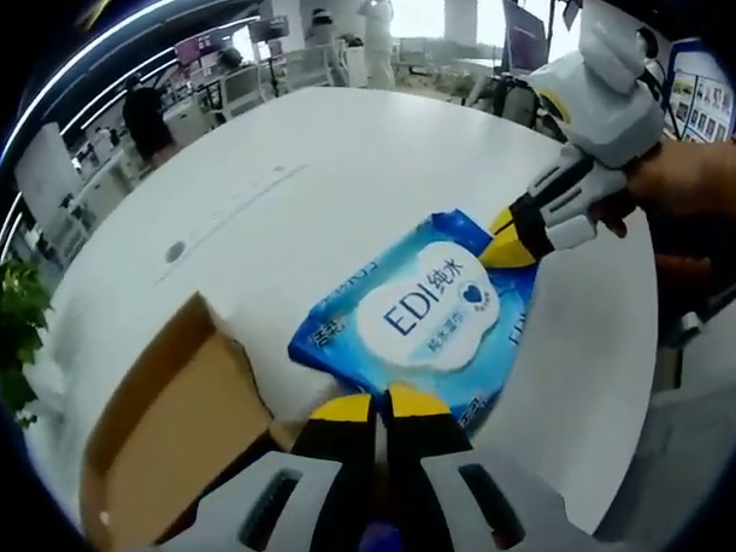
The z-distance from the camera to point (372, 379) is 11.7cm.
Between point (482, 141) and point (237, 459), the lens is nearest to point (237, 459).
As for point (414, 74) and point (233, 410), the farther away is point (414, 74).
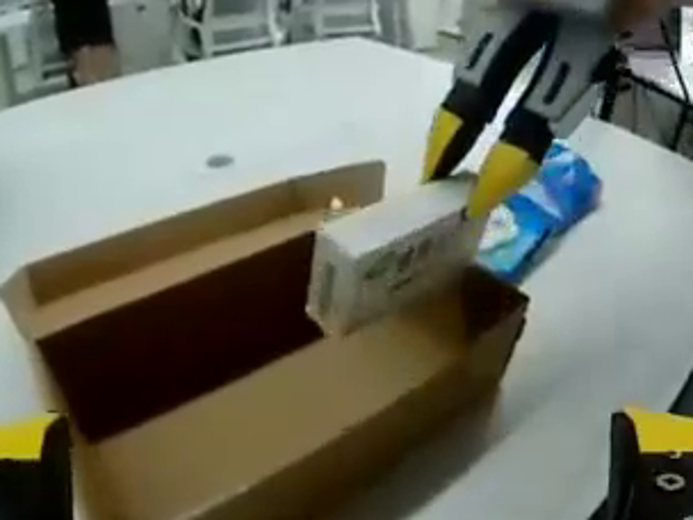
The z-distance from the camera to point (96, 67) is 242.7cm.
Between point (261, 345) and point (359, 17), the lens is nearest to point (261, 345).
As for point (479, 201) and point (568, 359), the farther away is point (568, 359).
